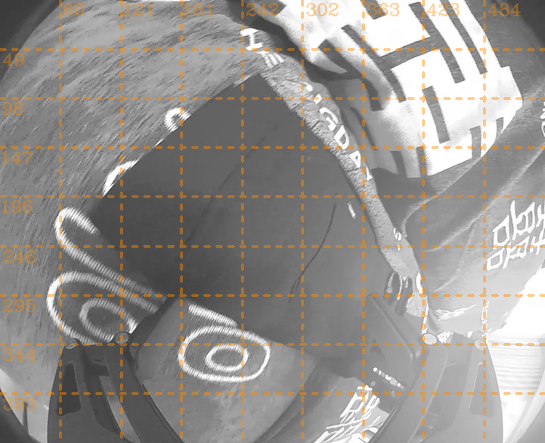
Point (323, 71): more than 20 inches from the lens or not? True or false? False.
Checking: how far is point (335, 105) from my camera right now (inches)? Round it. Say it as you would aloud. Nine inches.
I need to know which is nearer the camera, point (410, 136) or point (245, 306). Point (245, 306).
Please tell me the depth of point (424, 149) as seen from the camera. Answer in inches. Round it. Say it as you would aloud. Eight inches.
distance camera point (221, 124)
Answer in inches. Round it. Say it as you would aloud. Four inches.
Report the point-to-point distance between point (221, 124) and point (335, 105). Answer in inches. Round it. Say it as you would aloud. Seven inches.
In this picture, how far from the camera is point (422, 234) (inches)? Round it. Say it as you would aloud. Fourteen inches.
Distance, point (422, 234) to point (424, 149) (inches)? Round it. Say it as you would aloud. Nine inches.
